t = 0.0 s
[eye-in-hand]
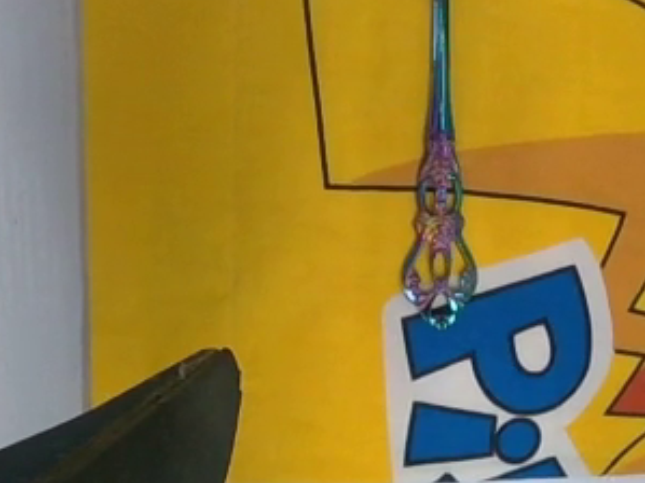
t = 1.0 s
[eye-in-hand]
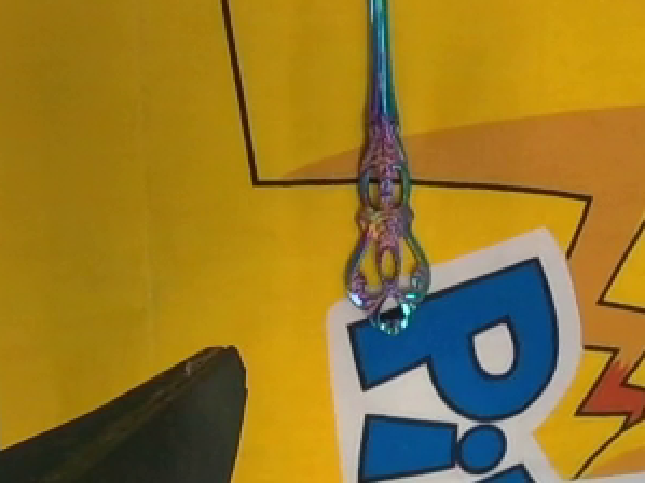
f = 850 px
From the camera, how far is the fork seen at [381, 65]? approximately 23.9 centimetres
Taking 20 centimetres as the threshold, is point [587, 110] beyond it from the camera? yep
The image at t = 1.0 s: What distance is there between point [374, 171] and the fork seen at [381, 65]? approximately 3.0 centimetres
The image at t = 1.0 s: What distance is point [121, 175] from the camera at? approximately 23.9 centimetres
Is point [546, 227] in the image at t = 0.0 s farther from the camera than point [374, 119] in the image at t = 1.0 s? yep
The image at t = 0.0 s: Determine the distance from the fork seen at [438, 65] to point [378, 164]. approximately 3.7 centimetres
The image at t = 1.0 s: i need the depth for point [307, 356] approximately 25.9 centimetres
